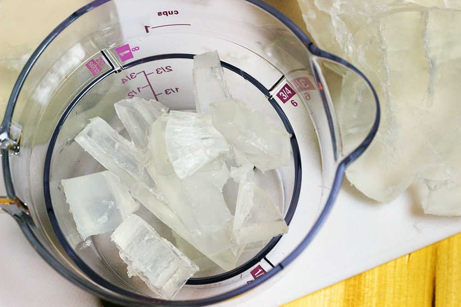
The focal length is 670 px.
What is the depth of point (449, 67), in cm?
20.3
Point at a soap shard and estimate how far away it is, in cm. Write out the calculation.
Location: (195, 199)
Endpoints: (152, 126), (233, 267)
Apparent span = sqrt((233 - 152)^2 + (267 - 126)^2) = 163 px
Real span ≈ 4.6 cm
Depth = focal length * real span / apparent span = 670 * 4.6 / 163 = 18.9 cm
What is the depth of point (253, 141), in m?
0.181
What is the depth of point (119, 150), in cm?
19.5
